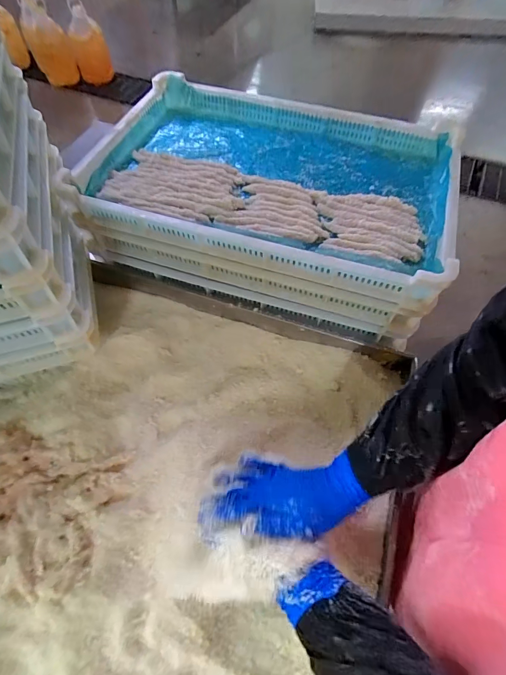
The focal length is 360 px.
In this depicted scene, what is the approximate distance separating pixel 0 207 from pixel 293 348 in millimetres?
444

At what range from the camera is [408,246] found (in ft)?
1.708

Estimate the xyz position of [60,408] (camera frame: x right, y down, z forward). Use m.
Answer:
(-0.295, 0.109, 0.544)

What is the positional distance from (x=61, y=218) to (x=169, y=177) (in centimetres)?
18.6

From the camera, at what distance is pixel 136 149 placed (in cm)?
67.3

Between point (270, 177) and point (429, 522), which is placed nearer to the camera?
point (429, 522)

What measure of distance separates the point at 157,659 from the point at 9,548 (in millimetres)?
222

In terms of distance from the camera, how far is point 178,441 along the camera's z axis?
0.532 metres

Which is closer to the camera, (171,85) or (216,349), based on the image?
(216,349)

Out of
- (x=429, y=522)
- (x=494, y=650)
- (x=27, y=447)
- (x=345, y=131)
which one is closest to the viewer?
(x=494, y=650)

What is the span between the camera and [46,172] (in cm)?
53.7

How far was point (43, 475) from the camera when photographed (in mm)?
497

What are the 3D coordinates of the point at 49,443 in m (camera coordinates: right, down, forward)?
(-0.297, 0.155, 0.517)

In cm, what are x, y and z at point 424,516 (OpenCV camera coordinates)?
(17.9, 18.7, 37.1)

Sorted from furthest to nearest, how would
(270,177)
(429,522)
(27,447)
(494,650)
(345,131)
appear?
(345,131) > (270,177) > (27,447) > (429,522) > (494,650)

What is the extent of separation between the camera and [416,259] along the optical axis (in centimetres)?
51.6

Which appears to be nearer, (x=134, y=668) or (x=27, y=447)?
(x=134, y=668)

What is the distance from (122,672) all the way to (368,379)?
0.478m

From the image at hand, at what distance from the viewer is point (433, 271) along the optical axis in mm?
446

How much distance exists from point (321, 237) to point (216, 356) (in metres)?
0.263

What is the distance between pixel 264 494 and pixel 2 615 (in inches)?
13.09

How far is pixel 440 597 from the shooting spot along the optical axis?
0.286 meters

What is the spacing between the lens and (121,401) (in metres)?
0.577
